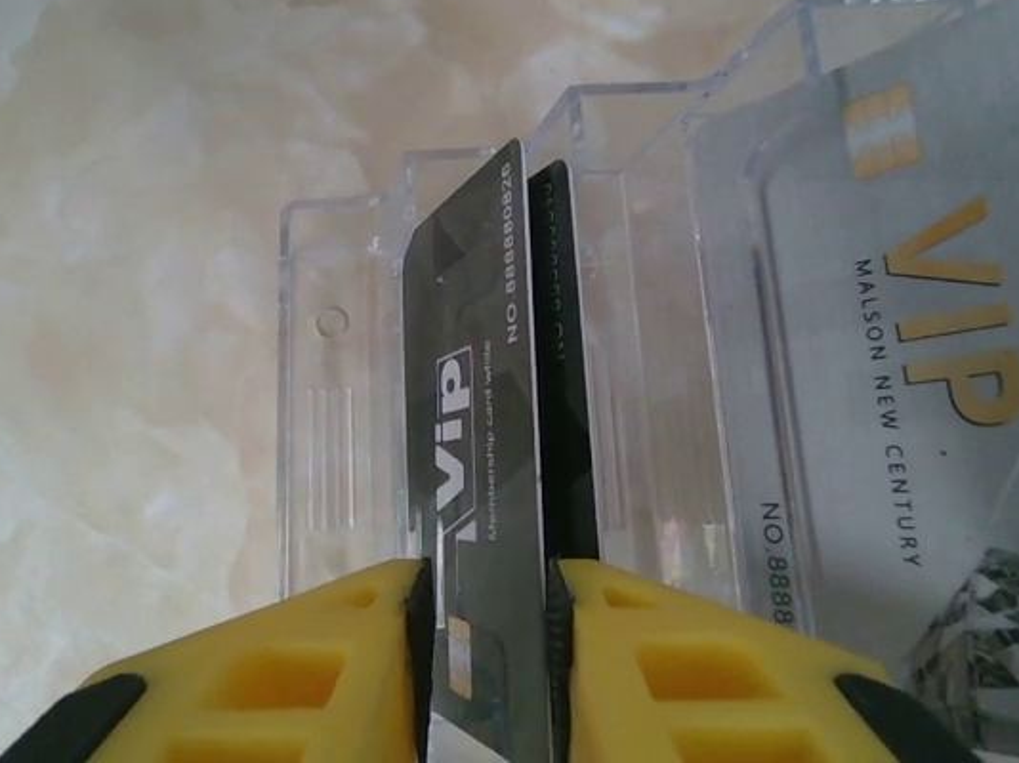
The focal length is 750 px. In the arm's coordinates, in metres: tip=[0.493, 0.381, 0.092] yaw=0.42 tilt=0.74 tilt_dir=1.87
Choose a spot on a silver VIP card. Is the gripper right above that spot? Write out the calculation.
Silver VIP card: pixel (909, 344)
Spot straight below the gripper: (491, 595)
Gap right in the image ~ 0.050 m
Gap up in the image ~ 0.029 m
Image right, in the arm's axes = (cos(yaw), sin(yaw)) = (cos(0.42), sin(0.42)) = (0.913, 0.408)
Image up, in the arm's axes = (-sin(yaw), cos(yaw)) = (-0.408, 0.913)
Move = gap right * image right + gap up * image up = 0.050 * (0.913, 0.408) + 0.029 * (-0.408, 0.913) = (0.034, 0.047) m
Target = tip + move = (0.493, 0.381) + (0.034, 0.047) = (0.527, 0.428) m
Distance to move = sqrt(0.034**2 + 0.047**2) = 0.058 m
Lined up (within 0.02 m)? 0.058 >= 0.02, so no
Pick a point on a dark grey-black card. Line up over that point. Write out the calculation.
Dark grey-black card: pixel (472, 401)
Spot straight below the gripper: (491, 595)
Gap right in the image ~ -0.001 m
Gap up in the image ~ 0.027 m
Image right, in the arm's axes = (cos(yaw), sin(yaw)) = (cos(0.42), sin(0.42)) = (0.913, 0.408)
Image up, in the arm's axes = (-sin(yaw), cos(yaw)) = (-0.408, 0.913)
Move = gap right * image right + gap up * image up = -0.001 * (0.913, 0.408) + 0.027 * (-0.408, 0.913) = (-0.012, 0.024) m
Target = tip + move = (0.493, 0.381) + (-0.012, 0.024) = (0.481, 0.405) m
Distance to move = sqrt((-0.012)**2 + 0.024**2) = 0.027 m
Lined up before the move (within 0.02 m)? 0.027 >= 0.02, so no
